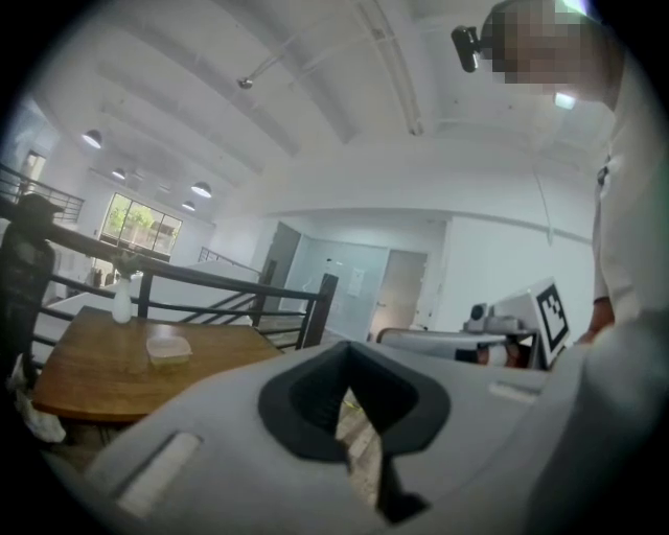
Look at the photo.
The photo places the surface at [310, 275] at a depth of sixteen feet.
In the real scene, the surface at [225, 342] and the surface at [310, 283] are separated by fourteen feet, point to point.
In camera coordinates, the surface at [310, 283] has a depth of sixteen feet.
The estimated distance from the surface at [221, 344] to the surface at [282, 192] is ten feet.
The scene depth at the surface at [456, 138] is five feet.
